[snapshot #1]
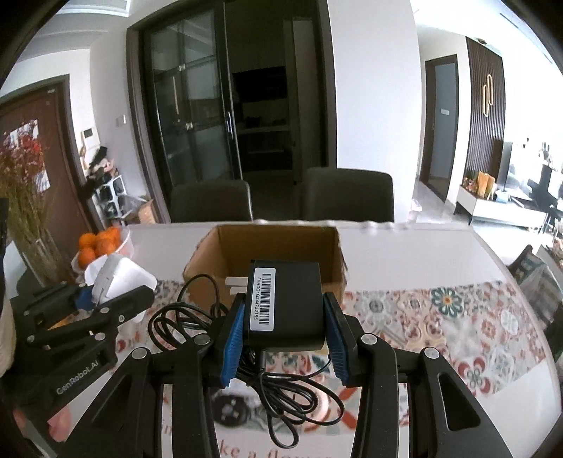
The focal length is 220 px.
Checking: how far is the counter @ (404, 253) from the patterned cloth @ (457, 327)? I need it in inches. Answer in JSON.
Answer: {"value_in": 10.1}
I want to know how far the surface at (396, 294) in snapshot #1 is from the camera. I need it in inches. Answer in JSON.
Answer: {"value_in": 16.7}
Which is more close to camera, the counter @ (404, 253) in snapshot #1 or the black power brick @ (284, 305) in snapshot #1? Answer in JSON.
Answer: {"value": "black power brick"}
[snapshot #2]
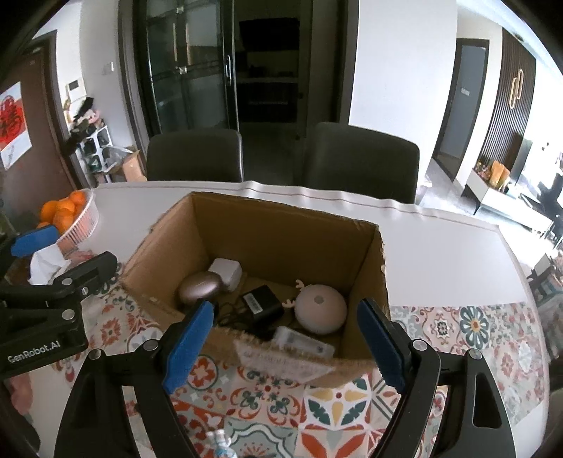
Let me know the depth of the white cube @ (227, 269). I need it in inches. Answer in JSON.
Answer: {"value_in": 12.2}
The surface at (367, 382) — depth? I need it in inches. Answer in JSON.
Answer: {"value_in": 9.1}
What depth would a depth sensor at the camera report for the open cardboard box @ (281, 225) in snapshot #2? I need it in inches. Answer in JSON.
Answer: {"value_in": 9.8}
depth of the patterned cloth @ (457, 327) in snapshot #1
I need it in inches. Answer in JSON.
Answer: {"value_in": 12.6}
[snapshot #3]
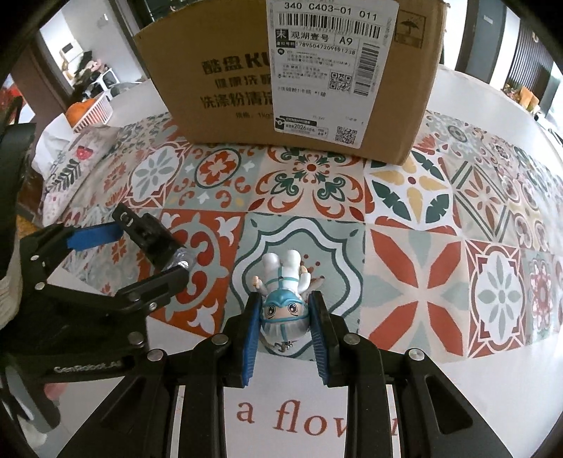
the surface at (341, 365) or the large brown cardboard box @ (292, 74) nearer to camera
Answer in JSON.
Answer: {"value": "surface at (341, 365)"}
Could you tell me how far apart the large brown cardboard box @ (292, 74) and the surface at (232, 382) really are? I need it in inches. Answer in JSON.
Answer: {"value_in": 6.9}
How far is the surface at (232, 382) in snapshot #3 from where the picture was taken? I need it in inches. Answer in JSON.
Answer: {"value_in": 2.4}
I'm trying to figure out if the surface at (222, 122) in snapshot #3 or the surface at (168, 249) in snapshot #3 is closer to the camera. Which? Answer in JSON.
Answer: {"value": "surface at (168, 249) in snapshot #3"}
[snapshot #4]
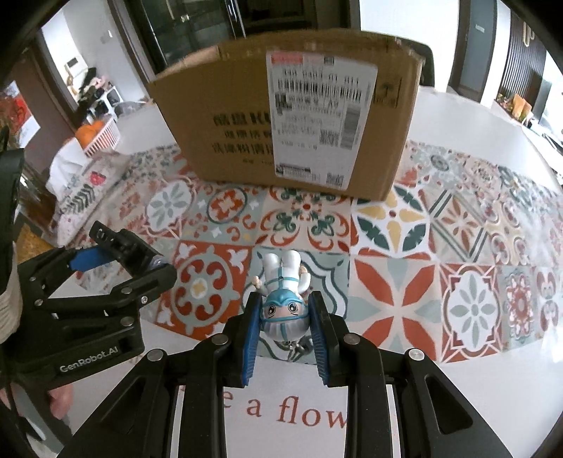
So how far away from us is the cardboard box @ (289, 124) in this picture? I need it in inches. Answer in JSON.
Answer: {"value_in": 6.2}
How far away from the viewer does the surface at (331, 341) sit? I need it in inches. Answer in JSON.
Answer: {"value_in": 2.9}
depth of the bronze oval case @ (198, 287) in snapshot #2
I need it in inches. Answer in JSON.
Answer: {"value_in": 10.2}
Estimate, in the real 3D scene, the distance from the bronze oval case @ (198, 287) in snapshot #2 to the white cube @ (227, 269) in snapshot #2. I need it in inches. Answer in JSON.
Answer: {"value_in": 2.3}
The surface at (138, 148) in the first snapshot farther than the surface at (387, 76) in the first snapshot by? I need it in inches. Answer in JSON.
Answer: {"value_in": 17.1}
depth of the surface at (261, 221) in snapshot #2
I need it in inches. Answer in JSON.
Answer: {"value_in": 10.0}
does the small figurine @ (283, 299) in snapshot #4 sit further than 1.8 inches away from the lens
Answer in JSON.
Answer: {"value": true}
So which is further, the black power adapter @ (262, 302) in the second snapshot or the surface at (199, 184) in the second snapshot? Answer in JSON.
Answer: {"value": "surface at (199, 184) in the second snapshot"}
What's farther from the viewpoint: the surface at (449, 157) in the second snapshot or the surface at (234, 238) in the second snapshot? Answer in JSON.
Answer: {"value": "surface at (449, 157) in the second snapshot"}
